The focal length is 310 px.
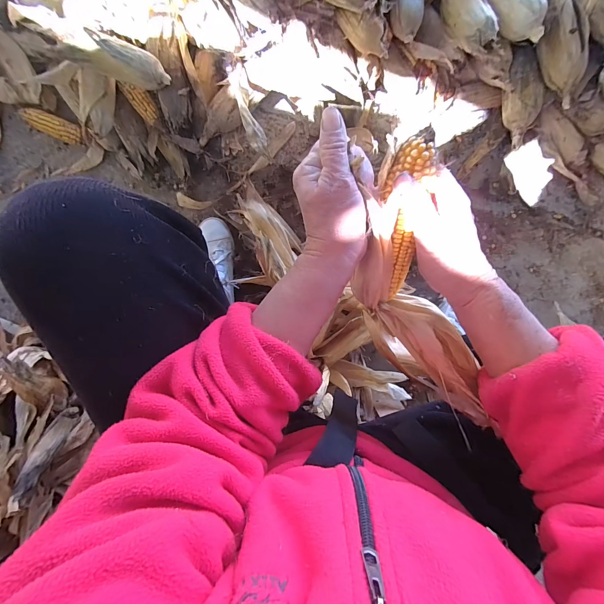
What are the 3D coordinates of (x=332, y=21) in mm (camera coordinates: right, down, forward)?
(54, -499, 547)

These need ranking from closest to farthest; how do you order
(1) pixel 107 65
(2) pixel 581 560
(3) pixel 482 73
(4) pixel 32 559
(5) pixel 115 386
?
(4) pixel 32 559 → (2) pixel 581 560 → (5) pixel 115 386 → (1) pixel 107 65 → (3) pixel 482 73

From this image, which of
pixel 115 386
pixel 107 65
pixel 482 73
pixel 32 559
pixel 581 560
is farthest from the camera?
pixel 482 73

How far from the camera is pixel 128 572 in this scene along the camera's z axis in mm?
139

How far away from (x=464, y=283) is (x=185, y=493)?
25.8cm

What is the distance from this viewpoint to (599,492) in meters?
0.22

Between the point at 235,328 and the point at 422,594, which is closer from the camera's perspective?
the point at 422,594

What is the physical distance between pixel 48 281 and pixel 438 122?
749 mm

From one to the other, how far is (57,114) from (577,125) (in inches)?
41.61

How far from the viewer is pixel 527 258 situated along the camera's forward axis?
681 mm

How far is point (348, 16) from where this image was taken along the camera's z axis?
0.54 meters

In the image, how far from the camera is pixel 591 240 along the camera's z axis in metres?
0.68

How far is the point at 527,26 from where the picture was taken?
0.52m

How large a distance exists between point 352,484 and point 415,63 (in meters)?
0.77

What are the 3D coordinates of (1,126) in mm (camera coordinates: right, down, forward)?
(-675, -394, 689)

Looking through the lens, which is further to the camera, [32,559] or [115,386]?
[115,386]

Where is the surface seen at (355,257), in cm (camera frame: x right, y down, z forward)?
(4.6, -3.8, 26.2)

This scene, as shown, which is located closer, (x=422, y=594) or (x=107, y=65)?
(x=422, y=594)

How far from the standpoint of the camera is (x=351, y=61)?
0.58 meters

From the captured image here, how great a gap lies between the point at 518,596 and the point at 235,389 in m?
0.21

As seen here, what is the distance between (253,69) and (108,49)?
24.2 cm

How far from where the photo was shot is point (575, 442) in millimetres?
225

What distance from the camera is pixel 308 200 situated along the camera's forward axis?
0.25 metres
